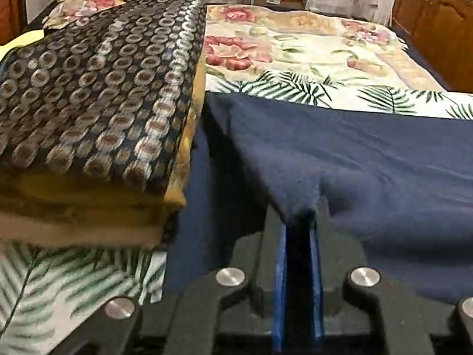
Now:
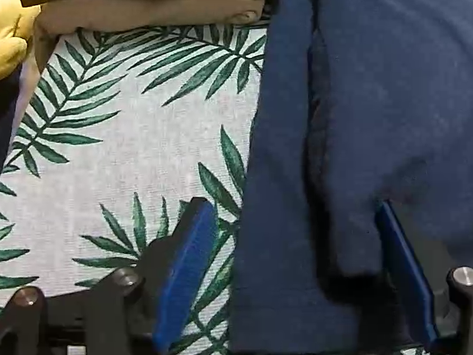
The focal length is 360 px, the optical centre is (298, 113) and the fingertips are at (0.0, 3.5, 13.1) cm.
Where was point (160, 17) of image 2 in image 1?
[79, 240]
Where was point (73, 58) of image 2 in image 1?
[13, 271]
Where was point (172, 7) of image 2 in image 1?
[87, 232]
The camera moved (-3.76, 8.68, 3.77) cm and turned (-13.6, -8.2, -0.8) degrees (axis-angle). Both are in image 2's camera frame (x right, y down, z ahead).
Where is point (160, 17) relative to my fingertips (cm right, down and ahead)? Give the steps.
Match in image 1: (79, 240)
Lens distortion: too large to triangulate
Depth: about 19.0 cm
Right of the camera: about -7.9 cm
Down from the camera: about -5.5 cm
Offset = (right, down, depth) - fingertips = (-7.9, -5.5, 19.0) - (0.0, 3.5, 13.1) = (-7.9, -9.0, 5.9) cm
Between the fingers? no
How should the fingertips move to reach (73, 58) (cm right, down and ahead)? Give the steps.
Match in image 1: (13, 271)
Lens distortion: too large to triangulate
Depth: about 16.9 cm
Right of the camera: about -12.4 cm
Down from the camera: about -3.1 cm
Offset = (right, down, depth) - fingertips = (-12.4, -3.1, 16.9) - (0.0, 3.5, 13.1) = (-12.4, -6.6, 3.8) cm
Between the fingers? no
